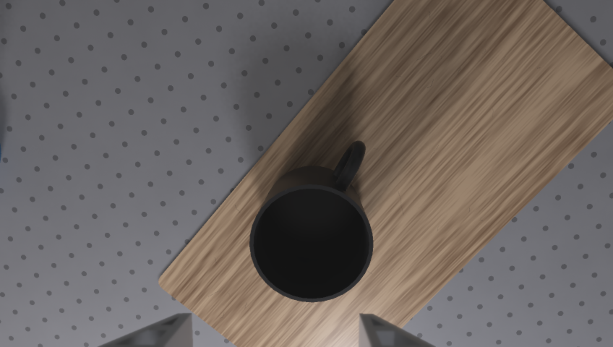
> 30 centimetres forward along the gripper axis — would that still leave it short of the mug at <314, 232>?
no
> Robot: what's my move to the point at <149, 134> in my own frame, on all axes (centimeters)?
13.4 centimetres to the left / 5.1 centimetres up / 25.0 centimetres forward
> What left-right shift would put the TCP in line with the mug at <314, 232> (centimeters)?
1.5 centimetres to the right
